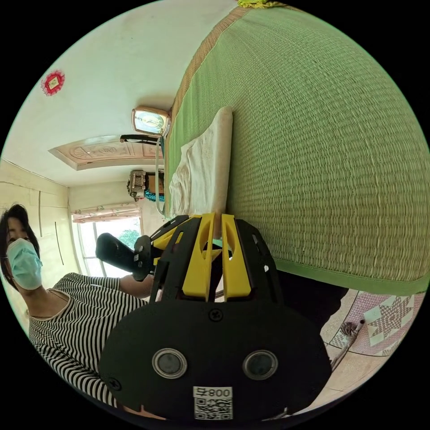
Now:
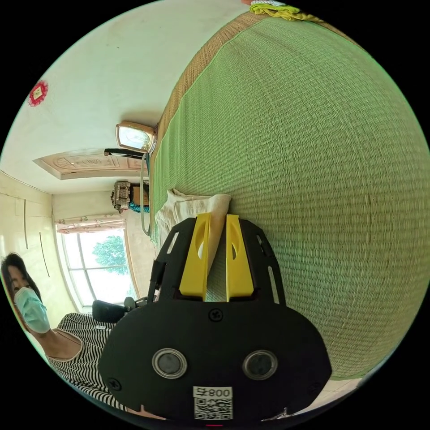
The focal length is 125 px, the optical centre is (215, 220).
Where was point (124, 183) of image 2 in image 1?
[140, 172]
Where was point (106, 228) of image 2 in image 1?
[122, 216]
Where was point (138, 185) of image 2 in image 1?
[153, 174]
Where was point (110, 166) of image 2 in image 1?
[126, 155]
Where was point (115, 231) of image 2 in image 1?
[131, 220]
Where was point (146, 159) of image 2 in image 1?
[161, 144]
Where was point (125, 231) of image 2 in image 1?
[141, 220]
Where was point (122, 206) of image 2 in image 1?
[138, 194]
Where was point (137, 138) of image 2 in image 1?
[152, 122]
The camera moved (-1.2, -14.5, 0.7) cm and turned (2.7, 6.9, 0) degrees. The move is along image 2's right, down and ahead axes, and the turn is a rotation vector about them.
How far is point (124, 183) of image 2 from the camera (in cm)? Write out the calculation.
In image 1: (140, 172)
Lens distortion: too large to triangulate
Depth: about 179.7 cm
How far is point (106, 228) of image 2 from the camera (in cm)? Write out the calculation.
In image 1: (122, 216)
Lens distortion: too large to triangulate
Depth: about 210.0 cm
